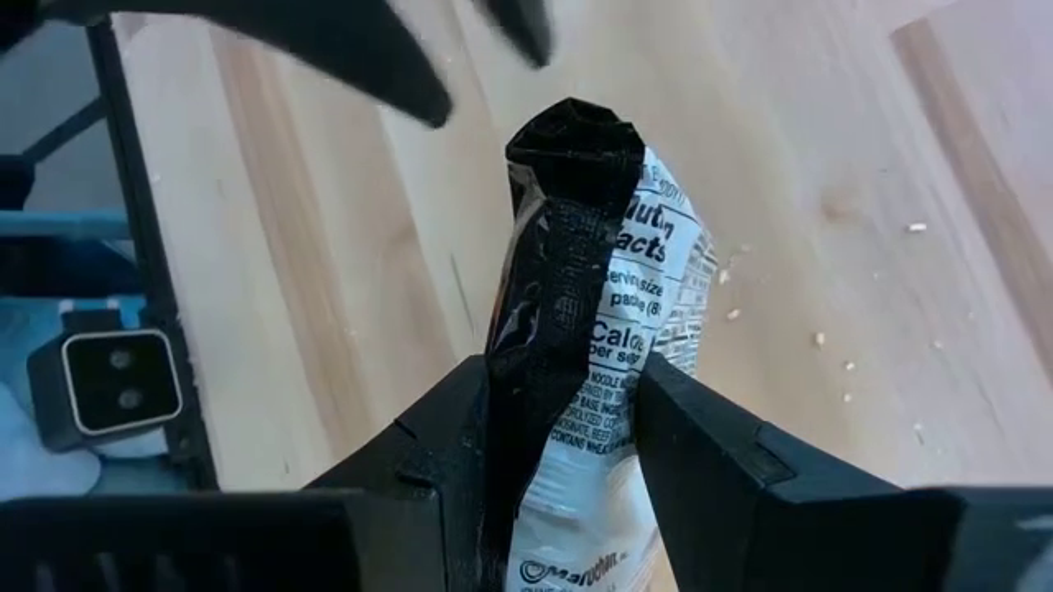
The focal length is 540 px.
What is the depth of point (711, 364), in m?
0.166
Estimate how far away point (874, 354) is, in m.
0.152
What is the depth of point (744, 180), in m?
0.162
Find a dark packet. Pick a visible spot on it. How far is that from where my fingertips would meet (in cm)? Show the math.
Where the fingertips would meet: at (575, 387), depth ≈ 10.9 cm
Dark packet: at (576, 150), depth ≈ 9.6 cm
Ahead = object depth − fingertip depth = 9.6 − 10.9 = -1.3 cm
Right of the fingertips ≈ -0.1 cm
Down from the fingertips ≈ -4.5 cm
Total distance = √(ahead² + right² + down²) = √((-1.3)² + (-0.1)² + (-4.5)²) = 4.7 cm
